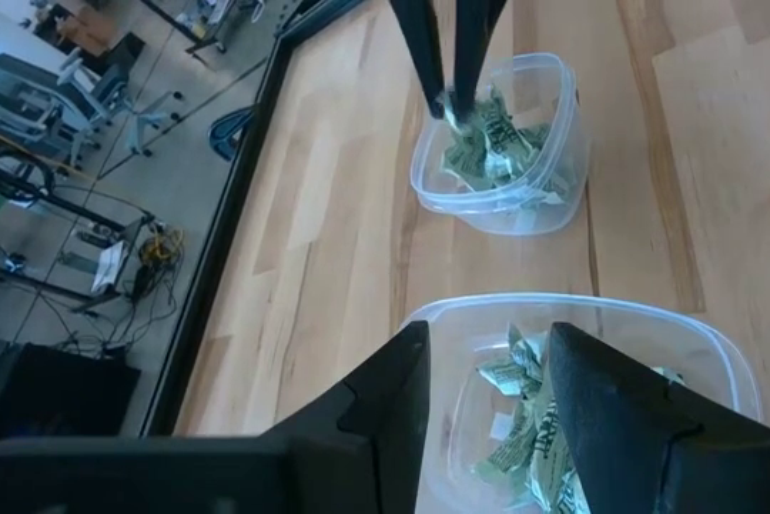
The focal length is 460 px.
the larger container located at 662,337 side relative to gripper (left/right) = right
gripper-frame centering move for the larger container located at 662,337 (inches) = right by 3.2, then down by 1.6
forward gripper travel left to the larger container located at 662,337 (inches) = 3.0
